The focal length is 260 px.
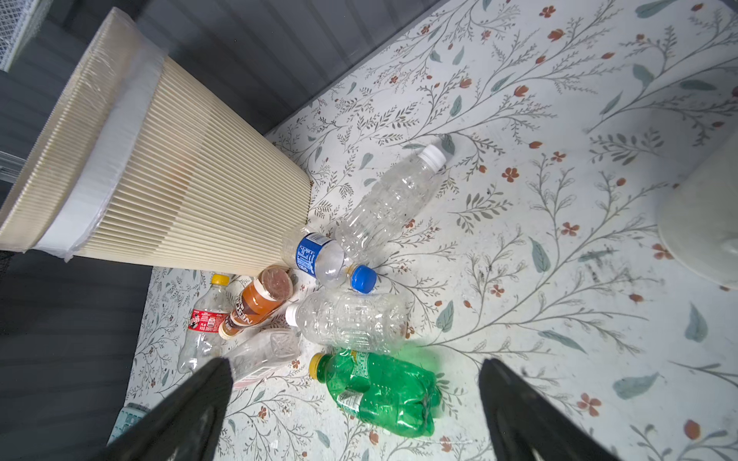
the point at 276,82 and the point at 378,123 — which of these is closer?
the point at 378,123

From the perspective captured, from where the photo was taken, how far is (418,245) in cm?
33.0

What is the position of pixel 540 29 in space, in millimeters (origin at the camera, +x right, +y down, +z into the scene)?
(233, -230, 325)

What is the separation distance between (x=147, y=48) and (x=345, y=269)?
30.4 centimetres

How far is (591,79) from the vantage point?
27.7cm

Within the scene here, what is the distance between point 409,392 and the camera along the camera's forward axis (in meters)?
0.24

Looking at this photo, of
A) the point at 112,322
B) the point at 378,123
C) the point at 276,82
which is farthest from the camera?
the point at 112,322

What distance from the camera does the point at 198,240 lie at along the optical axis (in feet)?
1.01

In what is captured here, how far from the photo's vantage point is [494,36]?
14.09 inches

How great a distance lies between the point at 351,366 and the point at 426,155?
249mm

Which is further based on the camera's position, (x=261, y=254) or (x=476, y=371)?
(x=261, y=254)

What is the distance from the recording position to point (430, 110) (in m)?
0.38

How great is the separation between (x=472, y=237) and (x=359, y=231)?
131mm

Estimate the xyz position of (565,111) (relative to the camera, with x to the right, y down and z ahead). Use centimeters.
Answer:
(22.9, -11.6, 28.2)

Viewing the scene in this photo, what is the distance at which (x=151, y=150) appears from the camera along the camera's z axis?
25.5 cm

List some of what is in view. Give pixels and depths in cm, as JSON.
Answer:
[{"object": "green bottle", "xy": [379, 391], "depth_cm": 26.2}]

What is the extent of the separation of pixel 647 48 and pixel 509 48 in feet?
0.43

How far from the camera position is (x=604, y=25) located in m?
0.28
